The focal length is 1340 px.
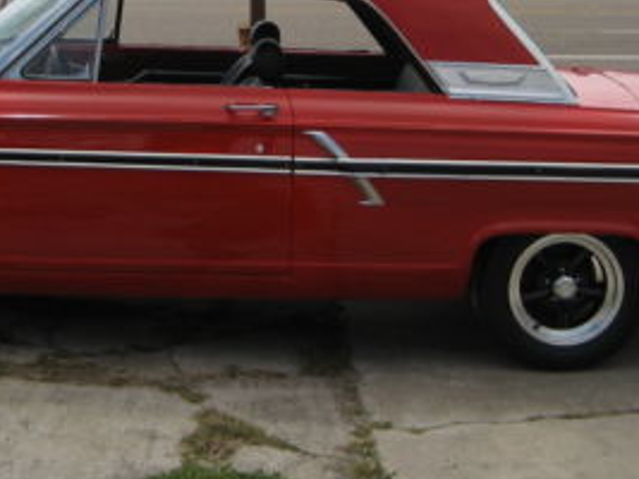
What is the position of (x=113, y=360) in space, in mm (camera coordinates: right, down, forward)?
(-733, 429, 4793)

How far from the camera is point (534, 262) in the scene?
4.86m

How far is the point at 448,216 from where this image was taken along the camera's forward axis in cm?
465

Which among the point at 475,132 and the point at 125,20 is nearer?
the point at 475,132

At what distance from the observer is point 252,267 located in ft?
15.2

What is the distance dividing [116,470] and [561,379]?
171 centimetres

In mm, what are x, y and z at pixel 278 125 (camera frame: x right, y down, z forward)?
(-137, -384, 4529)

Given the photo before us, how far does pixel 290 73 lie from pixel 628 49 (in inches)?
413

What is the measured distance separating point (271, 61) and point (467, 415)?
4.72 feet

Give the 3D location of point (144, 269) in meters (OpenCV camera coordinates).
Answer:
(-0.60, 0.10, 4.61)

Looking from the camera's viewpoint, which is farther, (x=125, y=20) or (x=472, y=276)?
(x=125, y=20)

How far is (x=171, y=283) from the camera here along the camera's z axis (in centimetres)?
464

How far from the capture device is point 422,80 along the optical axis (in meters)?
4.78

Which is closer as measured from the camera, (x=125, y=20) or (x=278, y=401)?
(x=278, y=401)

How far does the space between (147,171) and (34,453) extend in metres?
1.05

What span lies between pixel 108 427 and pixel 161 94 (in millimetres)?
1149

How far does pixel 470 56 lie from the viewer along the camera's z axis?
476cm

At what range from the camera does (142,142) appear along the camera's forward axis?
14.8 feet

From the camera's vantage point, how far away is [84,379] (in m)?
4.59

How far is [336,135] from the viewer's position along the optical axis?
14.9 feet

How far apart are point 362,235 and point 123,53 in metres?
1.62
